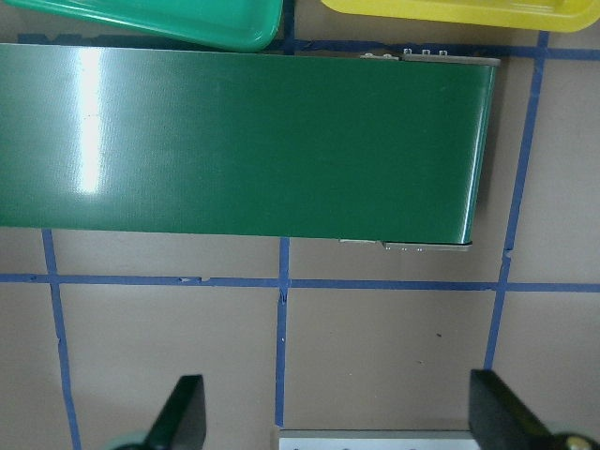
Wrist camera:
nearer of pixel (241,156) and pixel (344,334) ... pixel (241,156)
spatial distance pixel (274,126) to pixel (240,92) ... 3.7 cm
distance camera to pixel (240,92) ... 34.8 cm
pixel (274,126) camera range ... 35.5 cm
